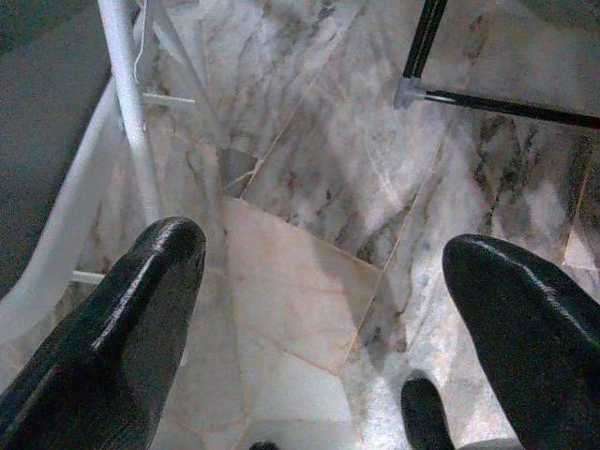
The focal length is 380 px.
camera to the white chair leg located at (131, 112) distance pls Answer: 33.3 cm
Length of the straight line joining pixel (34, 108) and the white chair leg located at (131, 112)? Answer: 7.5 cm
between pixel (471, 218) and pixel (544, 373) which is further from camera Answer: Pixel (471, 218)
